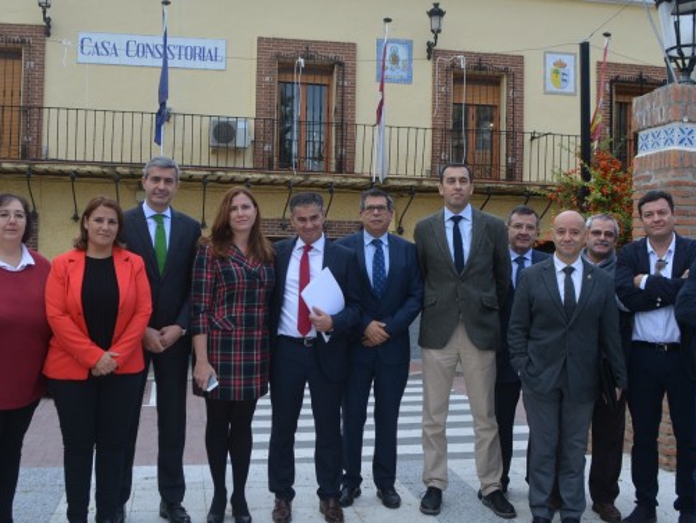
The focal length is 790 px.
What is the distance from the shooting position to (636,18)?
665 inches

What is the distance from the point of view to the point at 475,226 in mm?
4998

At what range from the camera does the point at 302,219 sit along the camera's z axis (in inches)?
182

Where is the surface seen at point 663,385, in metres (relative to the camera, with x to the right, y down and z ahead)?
(1.88, 0.74, 4.81)

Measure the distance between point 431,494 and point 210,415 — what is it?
58.8 inches

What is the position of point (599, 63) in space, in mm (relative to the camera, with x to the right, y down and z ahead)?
(5217, -4114, 16643)

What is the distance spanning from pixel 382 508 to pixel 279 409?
0.97m

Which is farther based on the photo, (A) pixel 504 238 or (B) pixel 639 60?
(B) pixel 639 60

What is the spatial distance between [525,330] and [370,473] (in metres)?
1.87

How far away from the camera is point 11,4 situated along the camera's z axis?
14.6 m

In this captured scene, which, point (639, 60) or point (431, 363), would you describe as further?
point (639, 60)

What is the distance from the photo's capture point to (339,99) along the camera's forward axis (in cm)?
1572

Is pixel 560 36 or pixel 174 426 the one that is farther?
pixel 560 36

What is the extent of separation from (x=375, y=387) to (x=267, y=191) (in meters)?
11.0

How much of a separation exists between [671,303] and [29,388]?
3.60 metres

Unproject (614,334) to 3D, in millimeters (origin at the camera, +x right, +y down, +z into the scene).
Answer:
(1537, 421, 4625)

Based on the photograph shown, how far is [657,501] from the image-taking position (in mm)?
5078

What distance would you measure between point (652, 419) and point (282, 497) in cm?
227

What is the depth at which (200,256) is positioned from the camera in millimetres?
4436

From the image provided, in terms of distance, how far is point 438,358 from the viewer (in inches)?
196

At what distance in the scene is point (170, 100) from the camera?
15.1 meters
